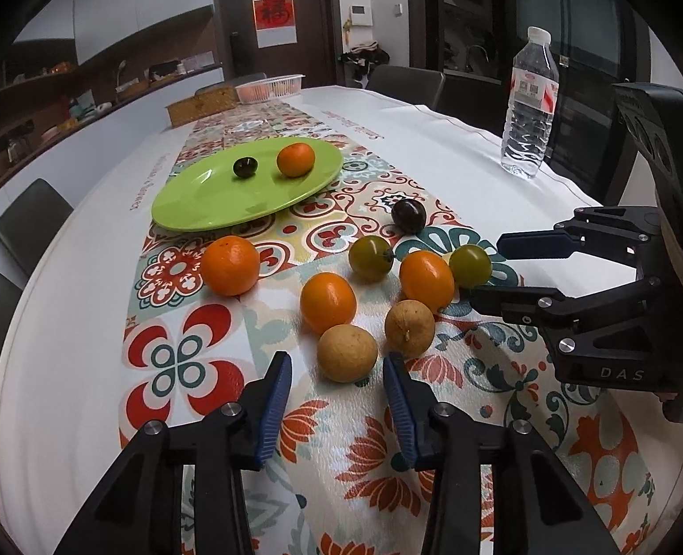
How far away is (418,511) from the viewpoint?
8.1cm

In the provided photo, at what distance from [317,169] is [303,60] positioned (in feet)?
7.683

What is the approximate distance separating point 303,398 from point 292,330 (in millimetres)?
41

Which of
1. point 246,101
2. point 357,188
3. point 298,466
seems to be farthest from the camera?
point 246,101

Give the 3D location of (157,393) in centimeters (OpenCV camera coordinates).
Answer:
(-10.8, 6.7, 12.2)

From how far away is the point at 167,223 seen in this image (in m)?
0.208

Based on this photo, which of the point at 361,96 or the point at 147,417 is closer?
the point at 147,417

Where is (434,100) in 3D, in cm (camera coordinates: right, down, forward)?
(23.9, -45.8, 56.0)

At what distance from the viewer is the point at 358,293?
0.550ft

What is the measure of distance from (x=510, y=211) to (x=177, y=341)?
0.309 metres

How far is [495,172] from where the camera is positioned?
11.88 inches

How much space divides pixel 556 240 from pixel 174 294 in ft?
0.862

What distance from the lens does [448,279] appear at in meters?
0.142

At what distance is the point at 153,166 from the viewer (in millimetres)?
426

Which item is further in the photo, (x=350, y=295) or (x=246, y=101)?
(x=246, y=101)

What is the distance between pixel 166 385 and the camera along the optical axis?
0.126 m

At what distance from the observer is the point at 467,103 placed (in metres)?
1.754

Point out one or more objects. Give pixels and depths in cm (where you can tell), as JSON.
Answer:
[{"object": "white basket", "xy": [269, 88], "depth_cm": 77.2}, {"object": "water bottle", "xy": [529, 104]}, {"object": "green plate", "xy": [199, 201], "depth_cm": 25.9}, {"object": "tan round fruit", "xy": [348, 353], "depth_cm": 11.6}, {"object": "wicker box", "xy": [202, 111], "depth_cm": 74.9}, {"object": "green tomato", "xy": [470, 266], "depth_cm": 15.1}]
